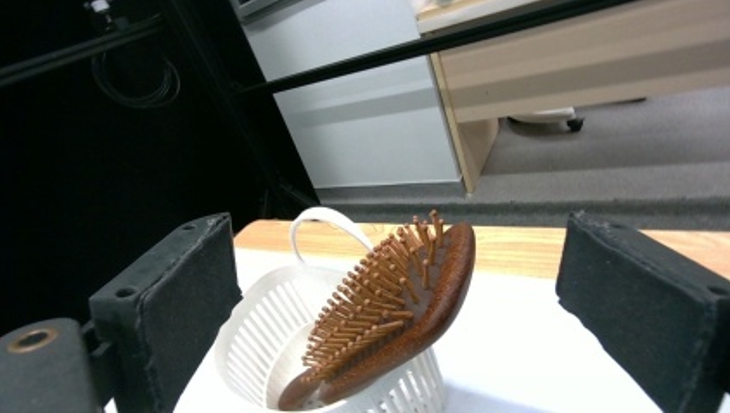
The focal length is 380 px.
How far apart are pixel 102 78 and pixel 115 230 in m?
0.501

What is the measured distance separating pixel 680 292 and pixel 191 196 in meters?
1.572

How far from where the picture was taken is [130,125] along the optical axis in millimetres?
1284

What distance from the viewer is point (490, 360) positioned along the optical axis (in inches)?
11.68

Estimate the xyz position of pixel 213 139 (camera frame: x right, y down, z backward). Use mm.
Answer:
(-600, -268, -1486)

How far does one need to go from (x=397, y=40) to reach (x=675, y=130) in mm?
1132

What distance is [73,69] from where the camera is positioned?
45.49 inches

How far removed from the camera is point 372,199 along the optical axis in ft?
5.892

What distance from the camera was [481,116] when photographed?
54.14 inches

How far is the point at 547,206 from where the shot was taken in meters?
1.344

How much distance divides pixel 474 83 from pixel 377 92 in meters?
0.364

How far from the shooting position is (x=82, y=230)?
1186mm

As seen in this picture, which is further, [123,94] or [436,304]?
[123,94]

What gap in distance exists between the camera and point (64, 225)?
3.759ft

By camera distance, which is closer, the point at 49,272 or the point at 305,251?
the point at 305,251

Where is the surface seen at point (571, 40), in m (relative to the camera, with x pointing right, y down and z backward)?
(0.605, -0.486, -1.093)
